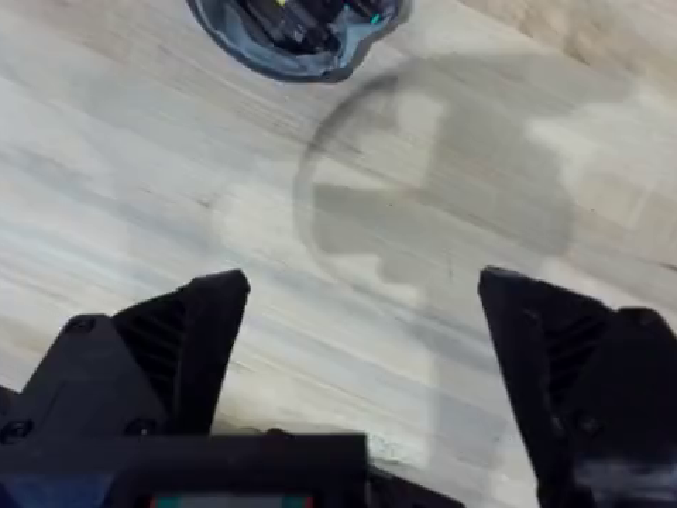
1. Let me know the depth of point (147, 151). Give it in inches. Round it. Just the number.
16
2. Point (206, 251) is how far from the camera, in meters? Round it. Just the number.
0.43
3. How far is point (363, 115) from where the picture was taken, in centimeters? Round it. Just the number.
38
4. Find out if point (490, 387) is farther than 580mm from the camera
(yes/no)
no
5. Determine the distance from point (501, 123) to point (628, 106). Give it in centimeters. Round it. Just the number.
9
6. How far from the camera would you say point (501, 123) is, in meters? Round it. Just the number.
0.37
